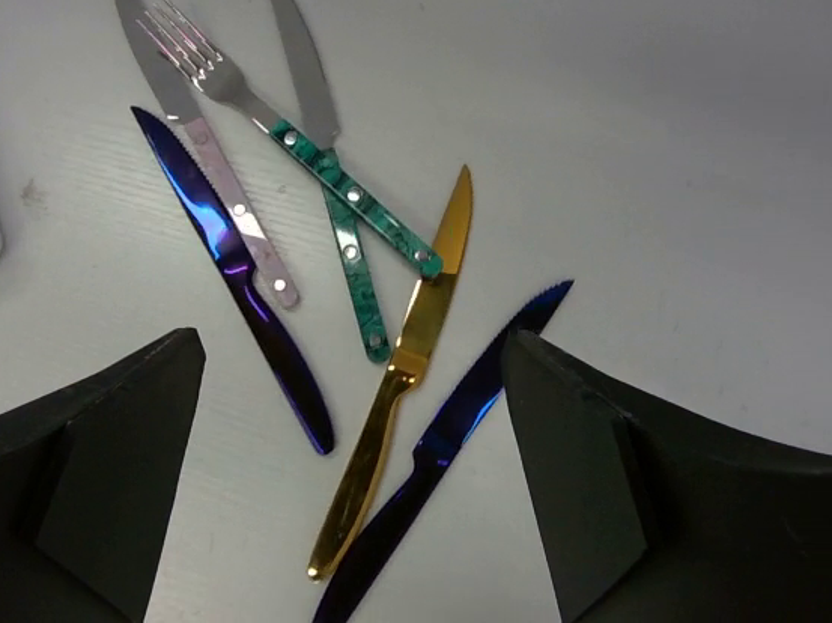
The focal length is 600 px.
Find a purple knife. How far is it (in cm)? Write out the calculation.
Location: (241, 283)
Opposite edges: (155, 116), (333, 445)
Size in pixels = sqrt((333 - 155)^2 + (445 - 116)^2) = 374 px
Physical size: about 20.0 cm
Distance = focal length * physical size / size in pixels = 600 * 20.0 / 374 = 32.1 cm
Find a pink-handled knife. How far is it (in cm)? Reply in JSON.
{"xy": [215, 169], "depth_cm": 31.5}
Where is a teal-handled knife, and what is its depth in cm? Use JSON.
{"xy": [357, 276], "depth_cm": 29.9}
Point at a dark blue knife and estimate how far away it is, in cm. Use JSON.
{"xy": [468, 420], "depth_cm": 28.6}
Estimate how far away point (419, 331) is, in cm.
29.5
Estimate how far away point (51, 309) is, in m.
0.312
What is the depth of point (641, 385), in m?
0.286
